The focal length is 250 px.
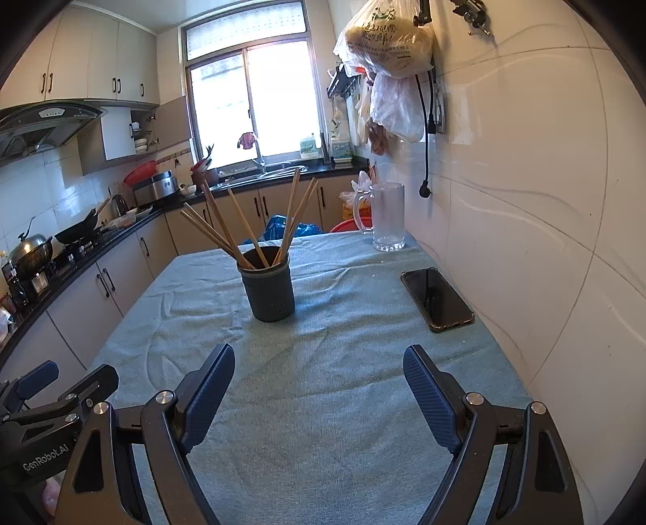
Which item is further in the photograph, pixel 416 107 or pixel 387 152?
pixel 387 152

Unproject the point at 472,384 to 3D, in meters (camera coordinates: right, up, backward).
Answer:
(0.189, -0.128, -0.240)

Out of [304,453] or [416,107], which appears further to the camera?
[416,107]

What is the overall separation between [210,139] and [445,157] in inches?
79.79

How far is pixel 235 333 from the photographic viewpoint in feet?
1.25

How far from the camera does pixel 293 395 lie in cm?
27.3

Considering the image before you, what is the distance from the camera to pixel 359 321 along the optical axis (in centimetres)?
37.3

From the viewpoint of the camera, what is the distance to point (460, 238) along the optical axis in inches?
22.79

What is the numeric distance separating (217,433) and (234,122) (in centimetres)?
225.5

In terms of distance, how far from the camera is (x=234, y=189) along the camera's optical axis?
1.46 meters

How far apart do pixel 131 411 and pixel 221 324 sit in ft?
1.16

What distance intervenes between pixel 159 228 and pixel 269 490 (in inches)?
67.58

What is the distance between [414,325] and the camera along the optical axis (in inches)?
13.78

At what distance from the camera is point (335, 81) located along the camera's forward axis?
1.21 metres

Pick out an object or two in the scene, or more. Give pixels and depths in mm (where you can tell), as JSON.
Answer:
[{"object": "clear glass mug", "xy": [388, 216]}, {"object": "chopsticks", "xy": [250, 231]}, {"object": "black phone", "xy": [436, 299], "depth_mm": 380}]

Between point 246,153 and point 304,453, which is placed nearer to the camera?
point 304,453

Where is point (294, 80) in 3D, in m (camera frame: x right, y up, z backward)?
(-0.202, 1.687, -1.598)

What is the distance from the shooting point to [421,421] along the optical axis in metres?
0.22
